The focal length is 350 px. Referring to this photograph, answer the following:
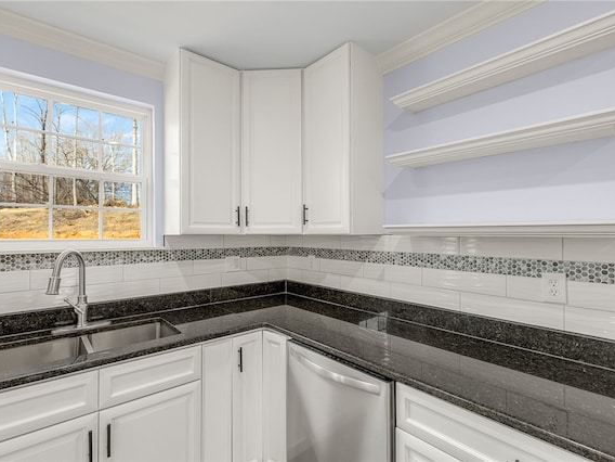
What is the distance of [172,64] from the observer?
2.03 metres

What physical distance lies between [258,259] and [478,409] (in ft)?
5.98

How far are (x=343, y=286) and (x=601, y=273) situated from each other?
1.33m

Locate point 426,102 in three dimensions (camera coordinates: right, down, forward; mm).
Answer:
(595, -644, 1754)

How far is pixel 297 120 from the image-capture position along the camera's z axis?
7.13 ft

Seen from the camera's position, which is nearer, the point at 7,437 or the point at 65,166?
the point at 7,437

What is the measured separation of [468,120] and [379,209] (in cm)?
65

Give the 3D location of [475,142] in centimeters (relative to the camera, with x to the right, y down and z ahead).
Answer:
(70, -36, 144)

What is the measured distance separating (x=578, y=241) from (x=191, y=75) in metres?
2.05

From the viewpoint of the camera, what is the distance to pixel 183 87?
1964mm

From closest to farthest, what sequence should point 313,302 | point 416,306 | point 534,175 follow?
point 534,175 → point 416,306 → point 313,302

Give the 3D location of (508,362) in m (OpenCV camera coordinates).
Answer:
(0.77, 0.50, 1.33)

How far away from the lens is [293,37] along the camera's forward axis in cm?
185

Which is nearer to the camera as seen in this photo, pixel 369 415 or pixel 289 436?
pixel 369 415

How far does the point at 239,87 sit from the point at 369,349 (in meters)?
1.73

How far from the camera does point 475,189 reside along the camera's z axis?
167cm

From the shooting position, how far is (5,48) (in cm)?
169

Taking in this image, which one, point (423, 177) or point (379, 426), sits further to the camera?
point (423, 177)

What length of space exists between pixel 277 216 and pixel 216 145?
564mm

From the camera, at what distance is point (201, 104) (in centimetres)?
204

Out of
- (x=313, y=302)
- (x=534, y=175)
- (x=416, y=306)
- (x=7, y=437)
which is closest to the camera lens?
(x=7, y=437)

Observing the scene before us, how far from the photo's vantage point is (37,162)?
1852 mm

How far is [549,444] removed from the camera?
0.91 metres
